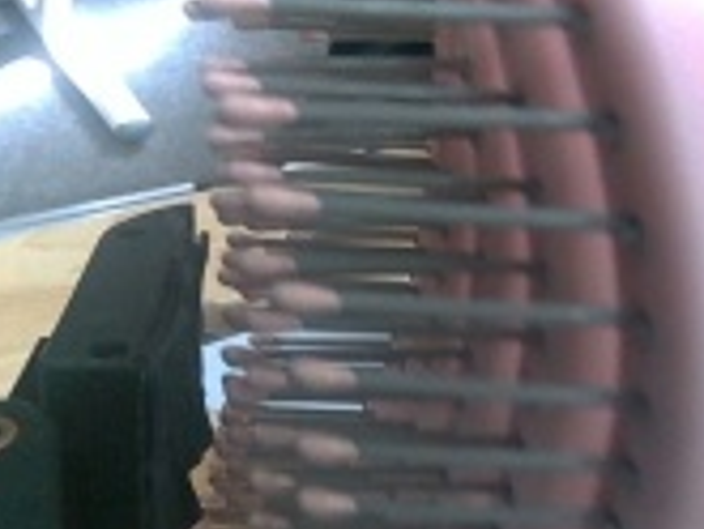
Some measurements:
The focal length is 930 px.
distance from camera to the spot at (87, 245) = 37.2 cm
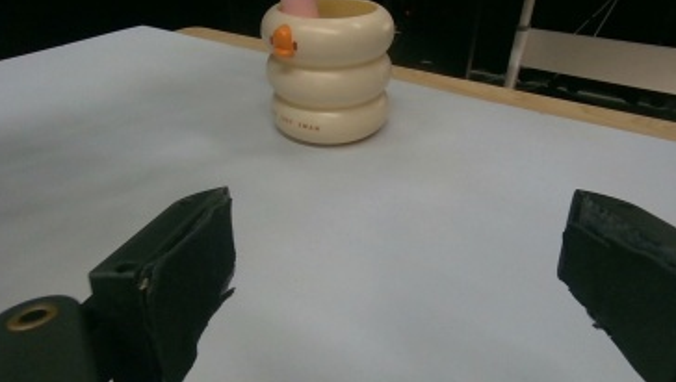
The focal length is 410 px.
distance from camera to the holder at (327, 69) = 29.2 cm
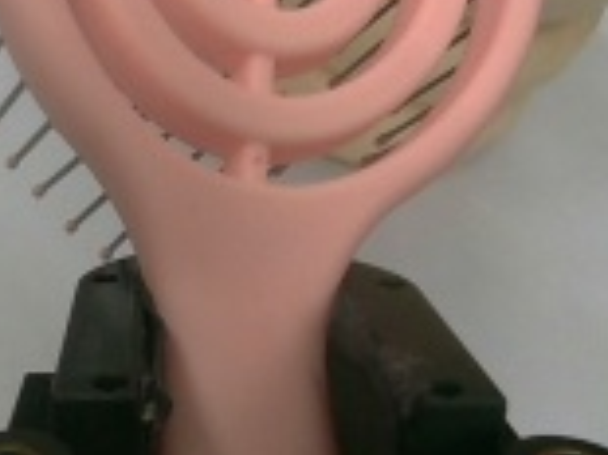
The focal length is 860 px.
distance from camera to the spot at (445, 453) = 7.5 cm
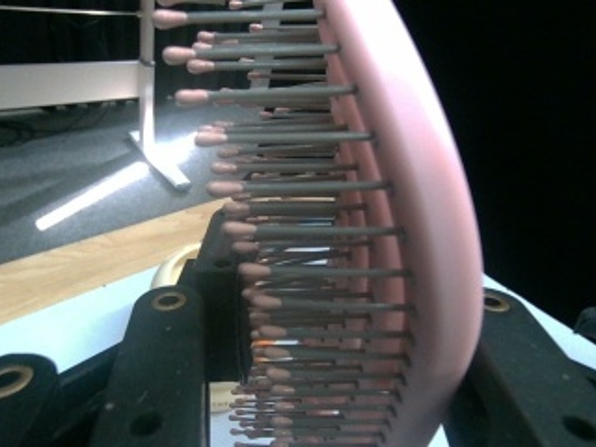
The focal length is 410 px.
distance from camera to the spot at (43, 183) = 147.5 cm
